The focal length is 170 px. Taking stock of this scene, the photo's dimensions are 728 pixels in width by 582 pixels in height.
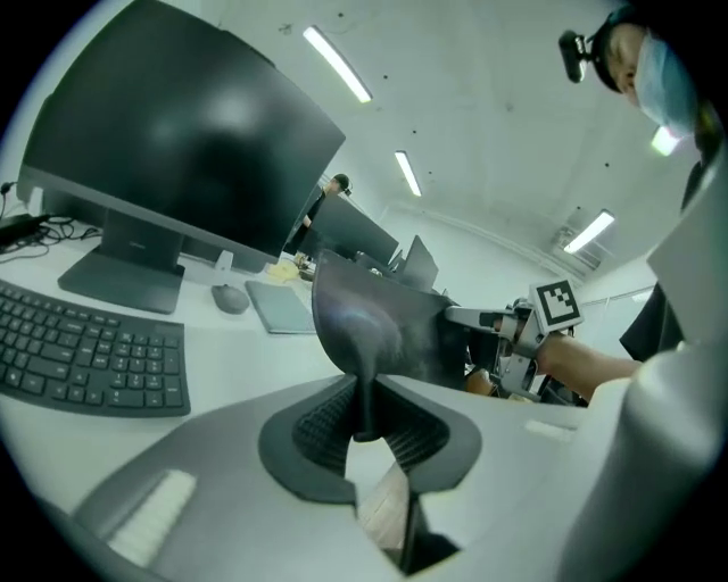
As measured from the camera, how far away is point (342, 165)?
3.115m

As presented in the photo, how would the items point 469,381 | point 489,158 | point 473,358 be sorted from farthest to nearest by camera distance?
point 489,158, point 469,381, point 473,358

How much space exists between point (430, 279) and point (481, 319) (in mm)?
920

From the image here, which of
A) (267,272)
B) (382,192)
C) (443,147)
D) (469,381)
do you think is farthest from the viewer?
(382,192)

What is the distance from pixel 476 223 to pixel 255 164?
4526 mm

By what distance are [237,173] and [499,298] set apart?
4173 millimetres

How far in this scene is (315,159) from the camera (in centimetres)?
28.6

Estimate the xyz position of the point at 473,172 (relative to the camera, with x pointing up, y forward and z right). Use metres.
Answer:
(2.203, 2.499, 2.055)

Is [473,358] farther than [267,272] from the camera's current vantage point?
No

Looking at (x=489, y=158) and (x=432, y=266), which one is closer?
(x=432, y=266)

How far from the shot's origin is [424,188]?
12.643ft

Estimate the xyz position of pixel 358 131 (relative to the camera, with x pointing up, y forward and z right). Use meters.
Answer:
(3.389, 2.877, -0.097)

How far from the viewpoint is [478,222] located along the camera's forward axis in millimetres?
3451

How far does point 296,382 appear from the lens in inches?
9.13

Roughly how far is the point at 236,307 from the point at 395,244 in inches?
42.48

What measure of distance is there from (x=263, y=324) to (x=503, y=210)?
448.0 centimetres

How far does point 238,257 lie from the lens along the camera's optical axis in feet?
1.407

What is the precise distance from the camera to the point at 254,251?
0.943 ft

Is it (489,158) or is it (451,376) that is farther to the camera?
(489,158)

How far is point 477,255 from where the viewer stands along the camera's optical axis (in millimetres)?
3402

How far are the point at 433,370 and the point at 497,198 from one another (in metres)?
4.119

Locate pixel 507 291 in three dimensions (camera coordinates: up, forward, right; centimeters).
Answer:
(-3.3, 297.4, 302.5)

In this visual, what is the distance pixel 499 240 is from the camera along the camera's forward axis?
123.66 inches
